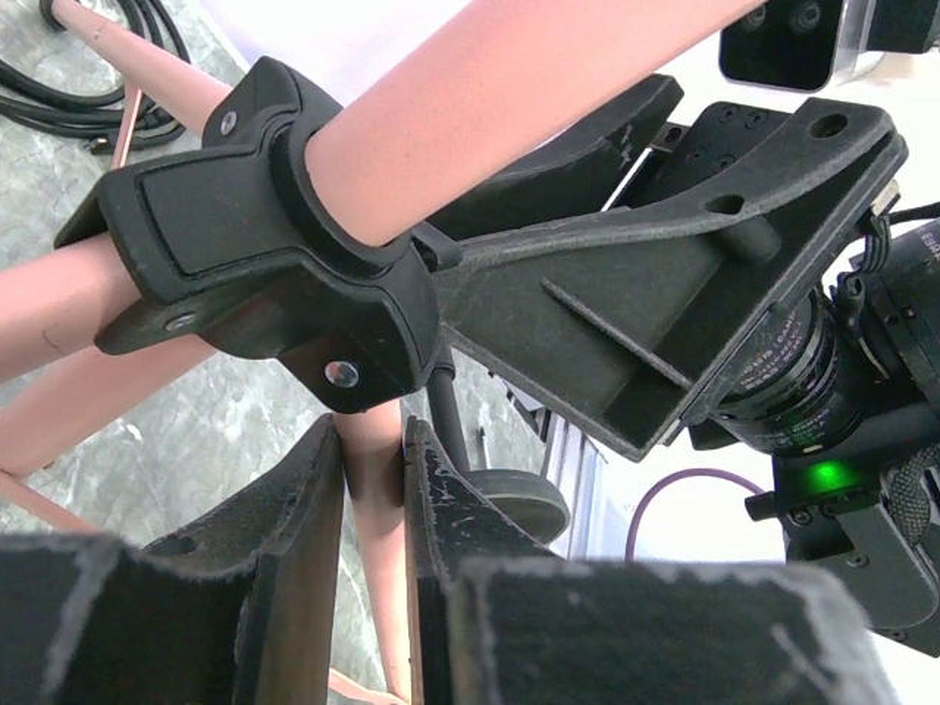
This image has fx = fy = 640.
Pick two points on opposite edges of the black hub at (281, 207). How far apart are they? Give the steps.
True size ≈ 4.7 cm
Opposite edges: (243, 357), (313, 84)
Size in the image = √((313 - 243)² + (357 - 84)²) = 282 px
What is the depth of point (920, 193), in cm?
41.2
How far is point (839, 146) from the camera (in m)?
0.146
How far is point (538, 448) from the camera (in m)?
0.564
